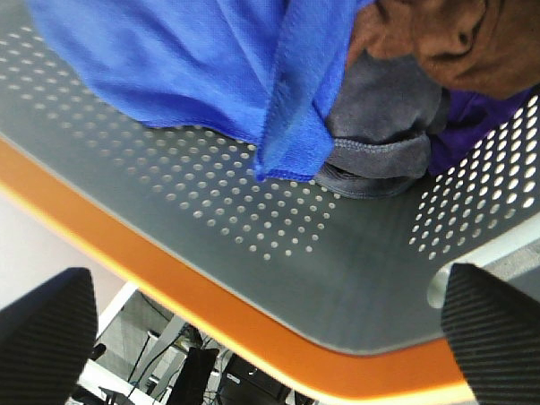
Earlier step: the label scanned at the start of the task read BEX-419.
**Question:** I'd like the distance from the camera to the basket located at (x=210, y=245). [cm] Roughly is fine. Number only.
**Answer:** 27

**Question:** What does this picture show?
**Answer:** A grey perforated basket with an orange rim holds blue, grey, brown and purple cloths, with dark gripper fingers at the photo's lower corners and some cables and equipment below.

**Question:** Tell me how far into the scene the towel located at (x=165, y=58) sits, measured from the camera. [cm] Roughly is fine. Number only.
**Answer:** 28

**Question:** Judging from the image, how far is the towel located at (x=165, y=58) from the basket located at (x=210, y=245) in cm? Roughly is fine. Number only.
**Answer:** 12

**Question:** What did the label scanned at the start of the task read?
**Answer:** The label read BEX-419.

